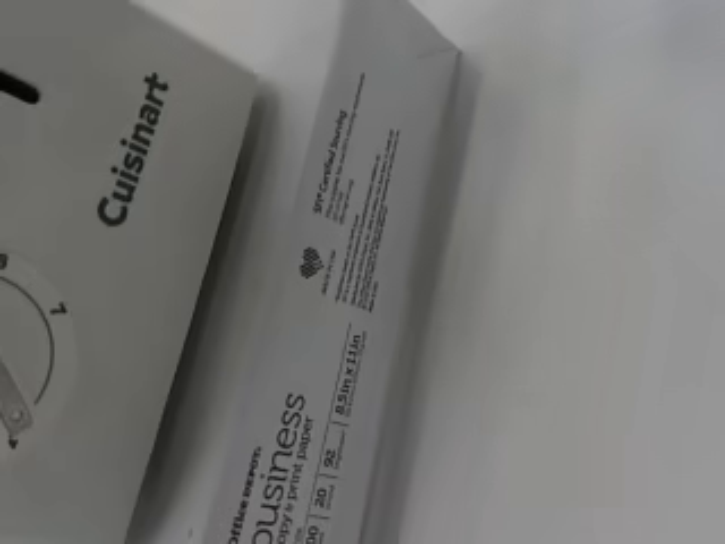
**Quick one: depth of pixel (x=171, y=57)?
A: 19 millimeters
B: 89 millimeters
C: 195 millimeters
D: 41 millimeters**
C

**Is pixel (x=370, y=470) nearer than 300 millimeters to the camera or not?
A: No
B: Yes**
B

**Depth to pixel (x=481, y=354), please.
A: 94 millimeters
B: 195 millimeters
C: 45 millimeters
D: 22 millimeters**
B

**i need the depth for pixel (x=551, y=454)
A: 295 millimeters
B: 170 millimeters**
B

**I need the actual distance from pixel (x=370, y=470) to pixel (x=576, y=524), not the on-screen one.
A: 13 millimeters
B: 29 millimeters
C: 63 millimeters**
C

